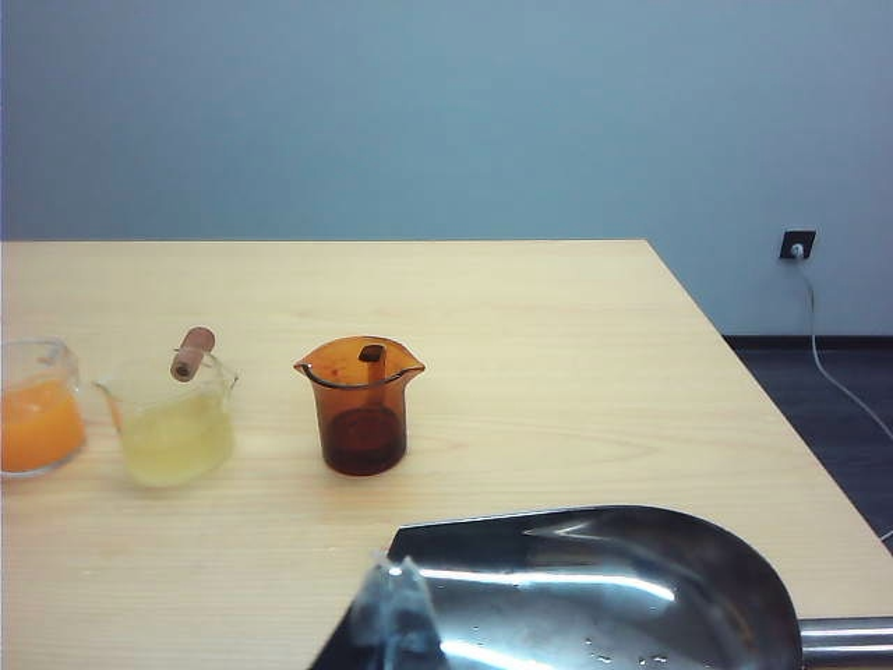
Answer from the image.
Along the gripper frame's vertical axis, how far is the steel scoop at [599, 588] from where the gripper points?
down 5 inches
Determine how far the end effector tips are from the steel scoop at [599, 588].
7 inches
